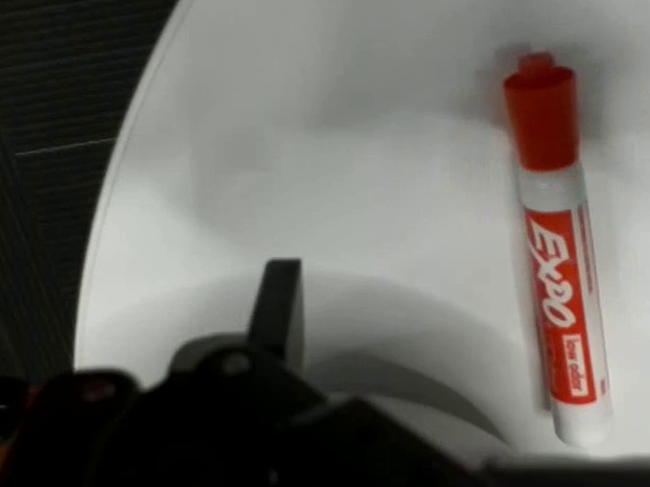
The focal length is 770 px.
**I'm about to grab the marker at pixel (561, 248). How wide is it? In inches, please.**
The real width of the marker at pixel (561, 248) is roughly 0.7in.

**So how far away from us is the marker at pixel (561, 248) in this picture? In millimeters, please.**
The marker at pixel (561, 248) sits 207mm from the camera.

